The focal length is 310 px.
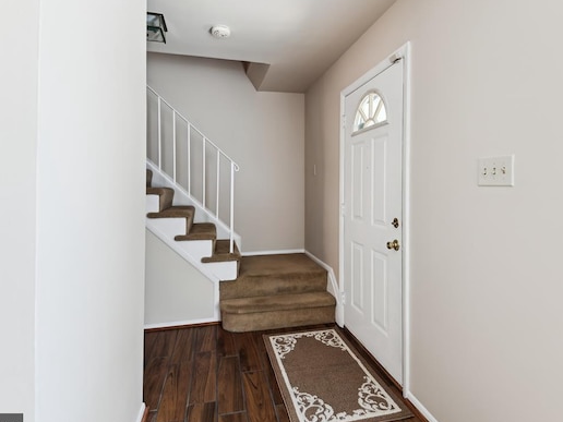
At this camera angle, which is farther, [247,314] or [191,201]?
[191,201]

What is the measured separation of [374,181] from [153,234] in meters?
1.91

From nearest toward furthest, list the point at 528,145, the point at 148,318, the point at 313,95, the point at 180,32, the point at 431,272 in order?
the point at 528,145 → the point at 431,272 → the point at 180,32 → the point at 148,318 → the point at 313,95

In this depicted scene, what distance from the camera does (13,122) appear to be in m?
0.64

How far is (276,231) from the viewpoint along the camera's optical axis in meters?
3.89

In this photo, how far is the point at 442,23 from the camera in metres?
1.43

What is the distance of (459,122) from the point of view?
53.2 inches

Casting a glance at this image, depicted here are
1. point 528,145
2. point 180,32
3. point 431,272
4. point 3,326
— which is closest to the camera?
point 3,326

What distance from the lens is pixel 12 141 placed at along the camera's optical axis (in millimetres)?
645

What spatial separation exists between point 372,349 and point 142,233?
67.6 inches

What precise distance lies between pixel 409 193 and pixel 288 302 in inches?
60.0

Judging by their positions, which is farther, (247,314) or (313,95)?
(313,95)

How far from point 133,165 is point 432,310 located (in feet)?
5.31

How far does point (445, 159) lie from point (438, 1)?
78 cm

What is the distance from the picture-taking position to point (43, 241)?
2.33 feet

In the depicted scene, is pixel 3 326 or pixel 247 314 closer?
pixel 3 326

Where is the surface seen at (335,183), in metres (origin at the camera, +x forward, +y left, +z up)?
(2.83, -0.51, 0.25)

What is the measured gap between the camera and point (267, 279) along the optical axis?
290cm

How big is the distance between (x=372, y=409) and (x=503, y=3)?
1.99m

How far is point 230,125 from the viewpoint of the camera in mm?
3733

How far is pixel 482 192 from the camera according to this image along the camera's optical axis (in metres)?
1.24

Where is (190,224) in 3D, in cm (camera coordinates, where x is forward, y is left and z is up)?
(299, 86, -12)

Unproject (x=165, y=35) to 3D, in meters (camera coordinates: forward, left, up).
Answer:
(2.33, 0.86, 1.31)
